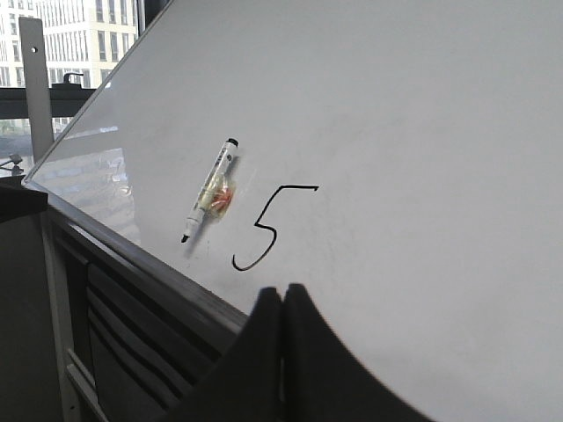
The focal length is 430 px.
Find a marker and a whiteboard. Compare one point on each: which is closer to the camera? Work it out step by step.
Marker: pixel (227, 153), depth ≈ 49.0 cm
Whiteboard: pixel (413, 109), depth ≈ 39.9 cm
Depths: 39.9 < 49.0
Answer: whiteboard
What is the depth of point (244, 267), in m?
0.420
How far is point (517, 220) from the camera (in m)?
0.297
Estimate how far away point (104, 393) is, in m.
0.800
